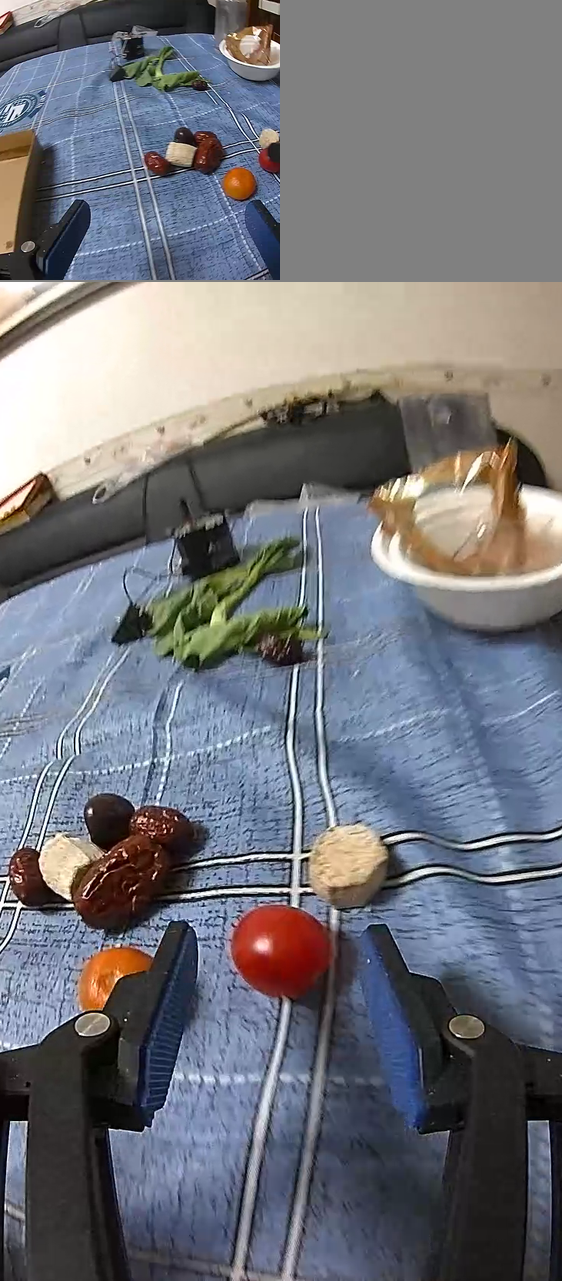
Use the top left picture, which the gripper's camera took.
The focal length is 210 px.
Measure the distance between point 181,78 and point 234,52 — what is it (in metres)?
0.123

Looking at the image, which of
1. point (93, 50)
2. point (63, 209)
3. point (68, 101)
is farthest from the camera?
point (93, 50)

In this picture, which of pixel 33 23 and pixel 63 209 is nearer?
pixel 63 209

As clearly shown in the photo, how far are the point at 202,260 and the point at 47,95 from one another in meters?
0.406

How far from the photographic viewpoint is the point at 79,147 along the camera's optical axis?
274 millimetres

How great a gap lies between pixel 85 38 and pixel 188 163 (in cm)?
123.8

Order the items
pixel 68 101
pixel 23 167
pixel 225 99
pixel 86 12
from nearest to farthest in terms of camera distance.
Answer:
pixel 23 167
pixel 225 99
pixel 68 101
pixel 86 12

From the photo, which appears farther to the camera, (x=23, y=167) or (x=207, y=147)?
(x=23, y=167)

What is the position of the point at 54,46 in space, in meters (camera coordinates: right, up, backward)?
(-0.569, 0.603, -1.198)

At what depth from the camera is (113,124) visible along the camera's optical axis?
300 mm

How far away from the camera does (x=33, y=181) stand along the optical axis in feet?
0.724

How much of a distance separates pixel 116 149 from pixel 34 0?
5.309 feet

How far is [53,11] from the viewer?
1.132 meters

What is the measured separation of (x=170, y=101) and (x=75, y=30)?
3.748 ft

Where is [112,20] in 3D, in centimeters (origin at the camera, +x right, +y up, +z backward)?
(-19.3, 73.2, -114.0)

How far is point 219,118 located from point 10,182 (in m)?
0.303

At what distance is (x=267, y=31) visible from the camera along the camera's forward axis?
1.009 feet

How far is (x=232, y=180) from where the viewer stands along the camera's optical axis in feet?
0.605

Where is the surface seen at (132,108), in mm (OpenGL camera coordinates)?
(-11, 47, -322)

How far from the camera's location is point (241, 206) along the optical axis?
0.598ft

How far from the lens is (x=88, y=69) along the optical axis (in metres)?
0.485

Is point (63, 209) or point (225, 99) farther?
point (225, 99)

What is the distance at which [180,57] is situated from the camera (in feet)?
1.558
